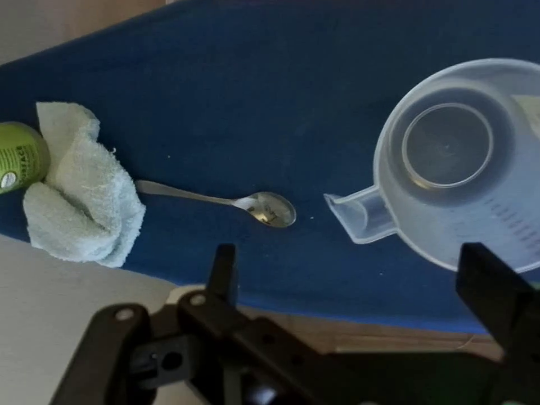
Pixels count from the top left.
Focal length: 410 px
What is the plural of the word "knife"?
Knives
Can you measure the crumpled pale cloth located at column 84, row 208 to the metal spoon located at column 269, row 210 (mm)? No need to be exact.
186
Between point column 516, row 109 and point column 129, row 247, which is nearer the lens?
point column 516, row 109
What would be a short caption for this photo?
Household items on a blue surface
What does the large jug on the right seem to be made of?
Translucent plastic
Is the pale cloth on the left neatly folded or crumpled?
It is crumpled.
Point column 230, row 28: less than 700 mm from camera? Answer yes or no.
yes
